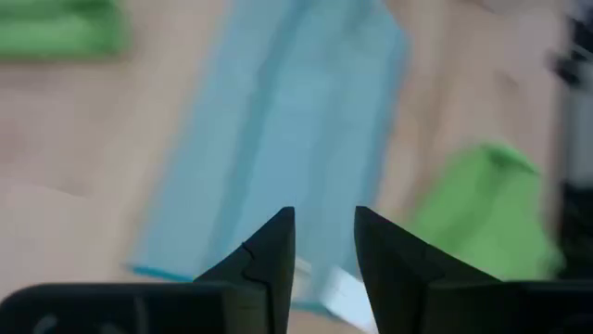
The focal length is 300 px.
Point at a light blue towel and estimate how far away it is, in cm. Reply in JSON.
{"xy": [284, 137], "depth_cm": 28.6}
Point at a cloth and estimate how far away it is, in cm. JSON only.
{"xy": [474, 218], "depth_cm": 28.9}
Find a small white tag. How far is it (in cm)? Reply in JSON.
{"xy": [345, 298], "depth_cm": 26.8}
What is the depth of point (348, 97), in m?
0.311
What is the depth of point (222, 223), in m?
0.258
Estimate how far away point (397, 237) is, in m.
0.079
